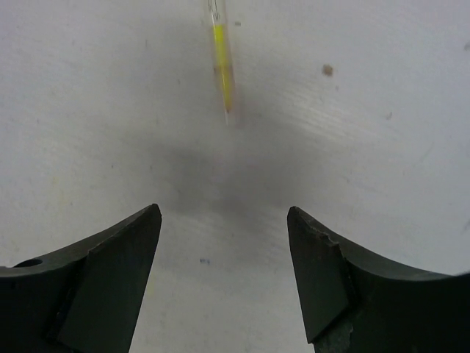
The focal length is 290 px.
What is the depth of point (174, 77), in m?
0.168
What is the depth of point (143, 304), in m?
0.211
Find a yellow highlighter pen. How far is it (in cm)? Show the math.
Pixel: (216, 14)
Edge pixels: (213, 62), (231, 59)
Span in the image = √((231 − 213)² + (62 − 59)²) = 18 px
True span ≈ 1.0 cm
Distance = focal length × true span ÷ span in the image = 290 × 1.0 ÷ 18 = 16.1 cm
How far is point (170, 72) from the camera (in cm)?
16.7
